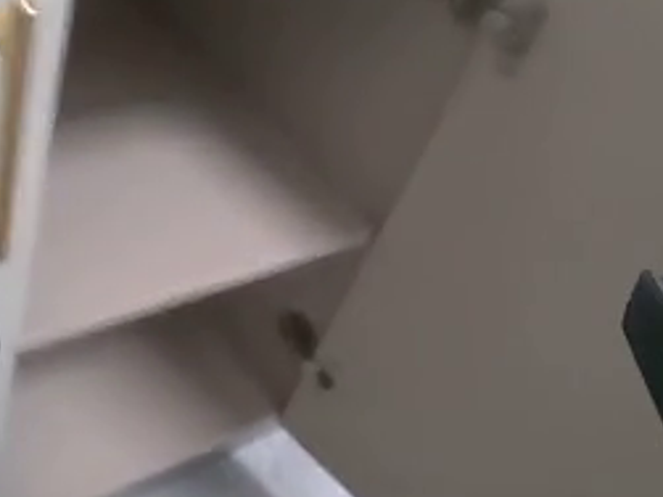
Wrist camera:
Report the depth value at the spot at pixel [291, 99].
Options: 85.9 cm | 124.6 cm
85.9 cm
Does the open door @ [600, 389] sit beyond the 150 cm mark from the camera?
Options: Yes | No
No
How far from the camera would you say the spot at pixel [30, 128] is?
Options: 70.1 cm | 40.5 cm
40.5 cm
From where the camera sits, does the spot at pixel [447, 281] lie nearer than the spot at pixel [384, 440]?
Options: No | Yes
Yes
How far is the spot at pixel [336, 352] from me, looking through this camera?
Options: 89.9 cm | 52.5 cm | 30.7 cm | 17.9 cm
89.9 cm
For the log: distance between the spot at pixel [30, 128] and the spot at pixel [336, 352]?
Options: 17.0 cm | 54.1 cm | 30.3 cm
54.1 cm
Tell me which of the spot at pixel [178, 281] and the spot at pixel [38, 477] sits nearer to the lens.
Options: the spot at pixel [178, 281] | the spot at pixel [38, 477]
the spot at pixel [178, 281]
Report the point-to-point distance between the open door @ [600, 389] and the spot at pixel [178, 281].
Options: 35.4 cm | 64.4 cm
35.4 cm
